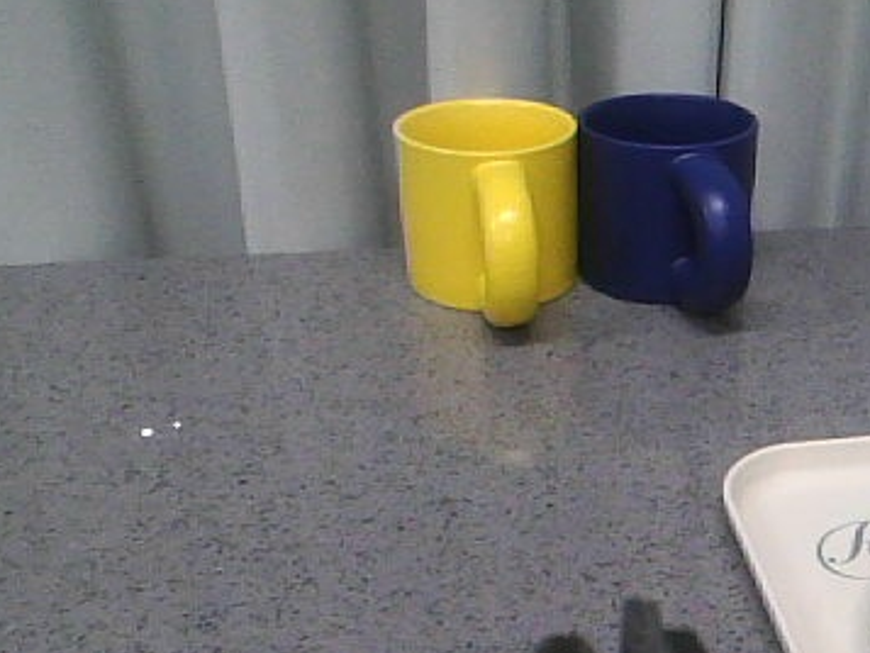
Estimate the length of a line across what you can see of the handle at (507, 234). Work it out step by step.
Real size ~ 7.4 cm
Edges: (502, 161), (514, 326)
Size in pixels = sqrt((514 - 502)**2 + (326 - 161)**2) = 165 px
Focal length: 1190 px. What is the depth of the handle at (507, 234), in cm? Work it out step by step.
Distance = focal length * real size / size in pixels = 1190 * 7.4 / 165 = 53.4 cm
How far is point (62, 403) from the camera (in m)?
0.507
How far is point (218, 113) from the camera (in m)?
0.624
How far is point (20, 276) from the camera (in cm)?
61.8
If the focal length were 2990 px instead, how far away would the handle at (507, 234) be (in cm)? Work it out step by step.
Distance = focal length * real size / size in pixels = 2990 * 7.4 / 165 = 134.1 cm
